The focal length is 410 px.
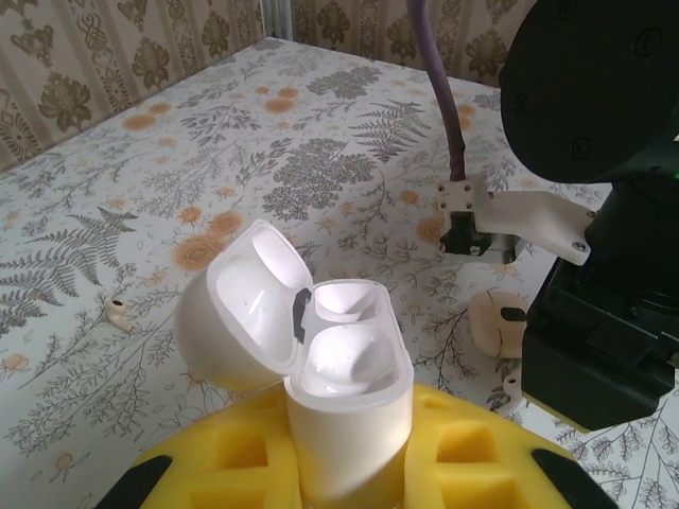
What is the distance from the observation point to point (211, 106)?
1.839 feet

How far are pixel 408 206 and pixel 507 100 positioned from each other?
286mm

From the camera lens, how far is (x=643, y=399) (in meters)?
0.18

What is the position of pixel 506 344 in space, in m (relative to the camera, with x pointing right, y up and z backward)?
(0.114, -0.062, -0.286)

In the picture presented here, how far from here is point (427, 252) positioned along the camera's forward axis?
1.226 ft

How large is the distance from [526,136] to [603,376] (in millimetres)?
122

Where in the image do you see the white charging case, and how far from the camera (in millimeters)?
(355, 402), 60 millimeters

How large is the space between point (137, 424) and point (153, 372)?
37 millimetres

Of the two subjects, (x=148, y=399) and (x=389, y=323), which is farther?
(x=148, y=399)

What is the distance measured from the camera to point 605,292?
0.572 feet

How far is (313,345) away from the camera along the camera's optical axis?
73 mm

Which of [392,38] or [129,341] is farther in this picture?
[392,38]

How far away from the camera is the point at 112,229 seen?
1.277ft

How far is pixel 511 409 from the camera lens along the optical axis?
0.27 meters

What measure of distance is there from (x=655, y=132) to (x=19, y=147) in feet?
2.02

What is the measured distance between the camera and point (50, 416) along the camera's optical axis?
10.48 inches

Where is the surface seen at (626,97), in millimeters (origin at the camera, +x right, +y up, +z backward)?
(69, 39, -100)

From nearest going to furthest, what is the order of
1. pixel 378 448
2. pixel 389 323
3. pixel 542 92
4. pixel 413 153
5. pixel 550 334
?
1. pixel 378 448
2. pixel 389 323
3. pixel 542 92
4. pixel 550 334
5. pixel 413 153
